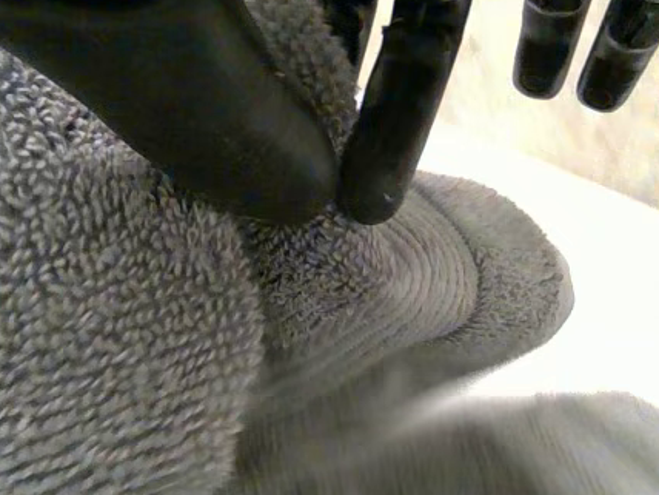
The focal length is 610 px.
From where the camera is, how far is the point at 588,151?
24.22 inches

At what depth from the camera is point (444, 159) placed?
0.626 meters

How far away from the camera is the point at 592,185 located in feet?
1.984

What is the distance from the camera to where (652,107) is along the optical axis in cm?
56.3

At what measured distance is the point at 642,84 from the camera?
0.565 metres

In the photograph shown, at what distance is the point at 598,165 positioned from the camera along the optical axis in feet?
2.005

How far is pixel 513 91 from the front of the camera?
66.3 cm

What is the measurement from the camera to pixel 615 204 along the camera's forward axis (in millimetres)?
573

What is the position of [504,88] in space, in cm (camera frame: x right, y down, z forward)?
(19.4, -17.5, 67.0)

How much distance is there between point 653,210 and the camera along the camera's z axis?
572mm
